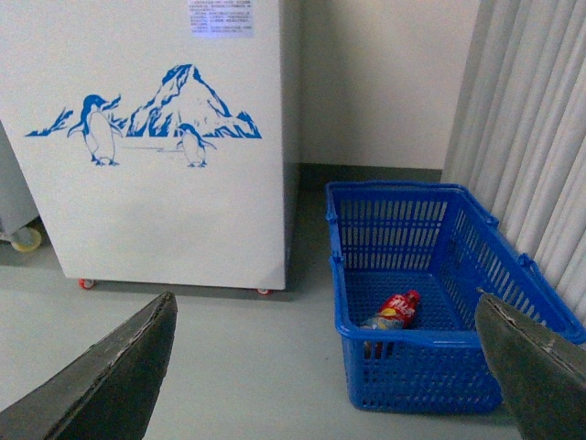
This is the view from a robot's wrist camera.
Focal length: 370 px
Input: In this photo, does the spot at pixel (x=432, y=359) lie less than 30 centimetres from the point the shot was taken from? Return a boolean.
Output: false
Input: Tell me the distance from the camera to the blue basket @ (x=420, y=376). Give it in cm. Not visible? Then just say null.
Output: 57.5 centimetres
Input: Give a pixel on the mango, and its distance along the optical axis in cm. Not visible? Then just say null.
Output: null
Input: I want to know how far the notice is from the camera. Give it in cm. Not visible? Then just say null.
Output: 54.3 centimetres
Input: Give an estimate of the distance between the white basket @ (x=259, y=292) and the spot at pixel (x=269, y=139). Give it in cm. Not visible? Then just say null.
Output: null
